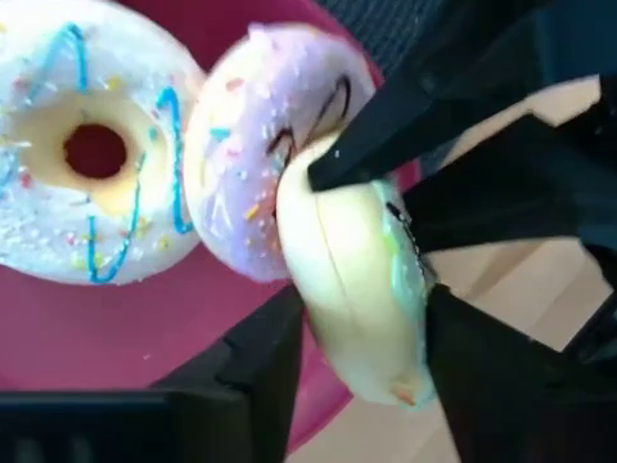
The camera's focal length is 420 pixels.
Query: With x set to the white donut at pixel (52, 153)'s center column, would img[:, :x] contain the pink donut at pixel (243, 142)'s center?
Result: no
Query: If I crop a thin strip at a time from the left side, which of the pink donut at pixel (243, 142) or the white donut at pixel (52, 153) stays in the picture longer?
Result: the pink donut
